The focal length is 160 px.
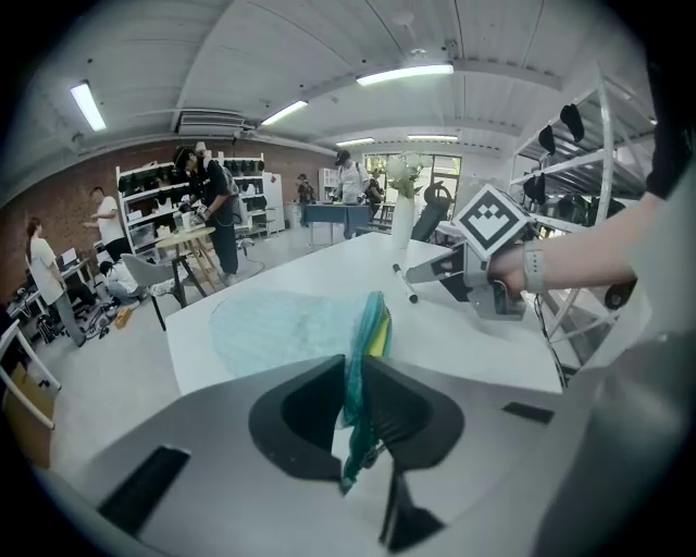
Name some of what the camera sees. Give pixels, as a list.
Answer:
- little (350, 404)

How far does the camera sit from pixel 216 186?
1.233m

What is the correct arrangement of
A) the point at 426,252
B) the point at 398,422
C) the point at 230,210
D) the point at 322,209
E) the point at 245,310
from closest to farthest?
the point at 398,422 < the point at 245,310 < the point at 426,252 < the point at 230,210 < the point at 322,209

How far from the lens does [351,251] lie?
521mm

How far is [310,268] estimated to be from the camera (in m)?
0.409

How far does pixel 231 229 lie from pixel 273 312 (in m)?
1.905

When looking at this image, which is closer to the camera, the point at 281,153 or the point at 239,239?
the point at 239,239

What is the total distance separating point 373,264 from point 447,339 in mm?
270

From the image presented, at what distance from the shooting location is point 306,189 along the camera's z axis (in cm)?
414.1

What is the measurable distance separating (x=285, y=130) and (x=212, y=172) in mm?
3612

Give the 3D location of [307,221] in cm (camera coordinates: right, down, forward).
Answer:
(-68.1, -86.2, 239.7)

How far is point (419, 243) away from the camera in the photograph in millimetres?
648

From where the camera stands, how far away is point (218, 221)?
4.647 ft

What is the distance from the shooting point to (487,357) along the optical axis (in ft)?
0.584

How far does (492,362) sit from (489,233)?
0.562 feet

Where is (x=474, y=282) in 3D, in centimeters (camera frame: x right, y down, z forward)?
(15.2, 0.6, 17.6)

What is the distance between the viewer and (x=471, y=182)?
3.819 metres

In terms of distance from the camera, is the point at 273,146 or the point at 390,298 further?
the point at 273,146
